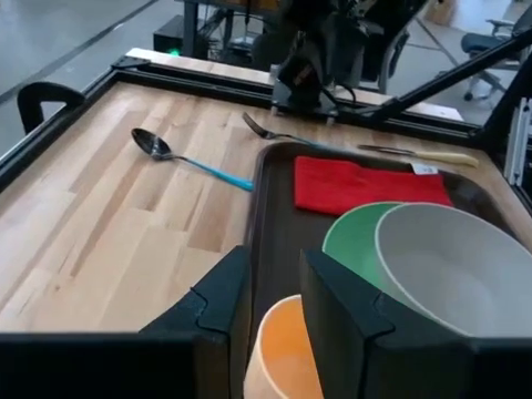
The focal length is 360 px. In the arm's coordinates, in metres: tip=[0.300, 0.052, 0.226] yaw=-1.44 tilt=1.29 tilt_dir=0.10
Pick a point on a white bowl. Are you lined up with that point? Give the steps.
White bowl: pixel (462, 273)
Where the gripper would land, going straight down: below the image
Error right in the image ≈ 0.258 m
Error up in the image ≈ 0.206 m
Image right, in the arm's axes = (cos(yaw), sin(yaw)) = (cos(-1.44), sin(-1.44)) = (0.130, -0.991)
Image up, in the arm's axes = (-sin(yaw), cos(yaw)) = (0.991, 0.130)
Move = error right × image right + error up × image up = 0.258 × (0.130, -0.991) + 0.206 × (0.991, 0.130) = (0.238, -0.229) m
New position = tip + move = (0.300, 0.052) + (0.238, -0.229) = (0.538, -0.177) m
Distance to move = √(0.238² + (-0.229)²) = 0.330 m
Lined up (within 0.02 m)? 0.330 ≥ 0.02, so no
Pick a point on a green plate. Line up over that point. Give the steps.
Green plate: pixel (349, 239)
Where the gripper would land, going straight down: below the image
Error right in the image ≈ 0.128 m
Error up in the image ≈ 0.234 m
Image right, in the arm's axes = (cos(yaw), sin(yaw)) = (cos(-1.44), sin(-1.44)) = (0.130, -0.991)
Image up, in the arm's axes = (-sin(yaw), cos(yaw)) = (0.991, 0.130)
Move = error right × image right + error up × image up = 0.128 × (0.130, -0.991) + 0.234 × (0.991, 0.130) = (0.249, -0.096) m
New position = tip + move = (0.300, 0.052) + (0.249, -0.096) = (0.549, -0.044) m
Distance to move = √(0.249² + (-0.096)²) = 0.267 m
Already lined up (within 0.02 m)? 0.267 ≥ 0.02, so no
